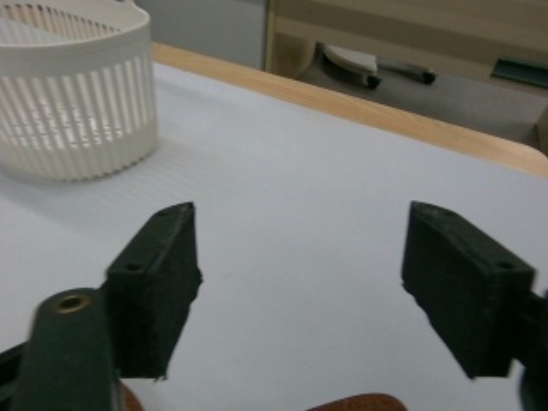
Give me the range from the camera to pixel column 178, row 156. about 309 mm
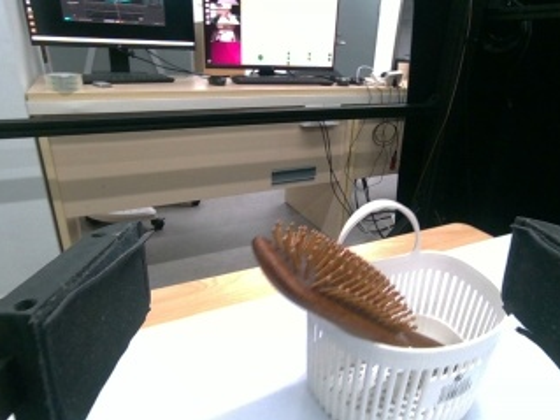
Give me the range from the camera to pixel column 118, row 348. about 78 mm
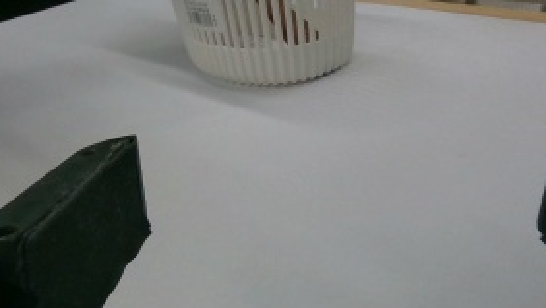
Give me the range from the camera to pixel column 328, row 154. about 236 mm
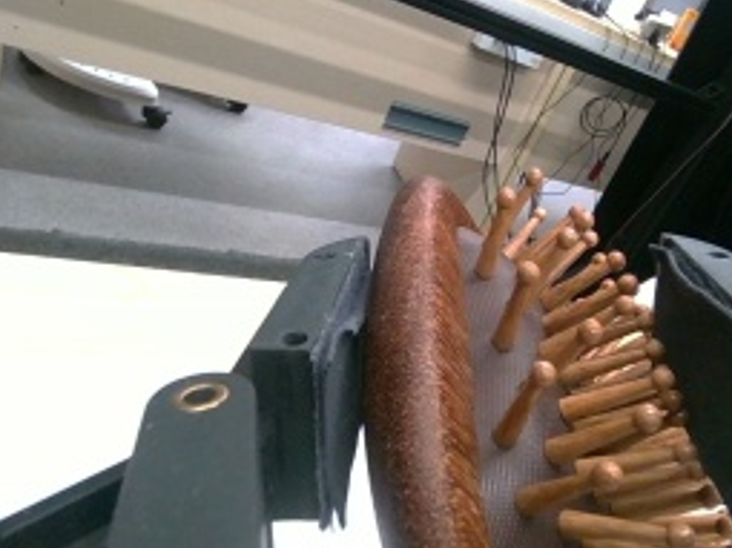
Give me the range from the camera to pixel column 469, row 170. about 1643 mm
